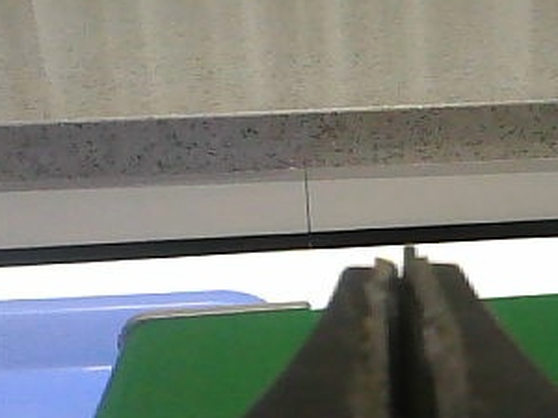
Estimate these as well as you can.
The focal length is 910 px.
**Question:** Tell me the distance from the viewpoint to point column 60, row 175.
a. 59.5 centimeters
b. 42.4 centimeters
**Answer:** a.

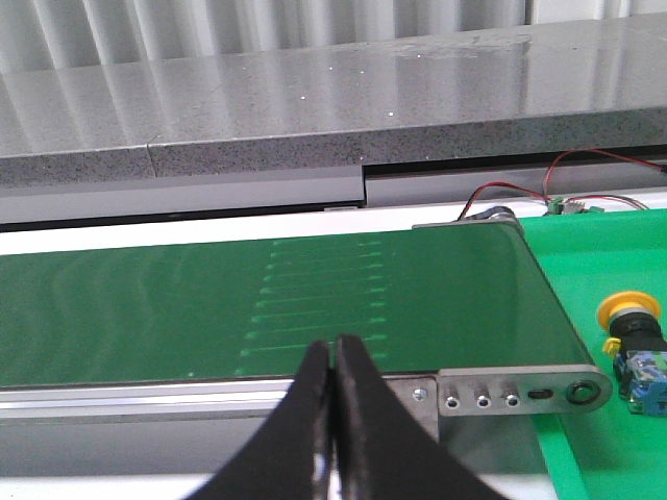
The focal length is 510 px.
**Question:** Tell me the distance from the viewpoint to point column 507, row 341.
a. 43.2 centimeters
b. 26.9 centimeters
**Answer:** b.

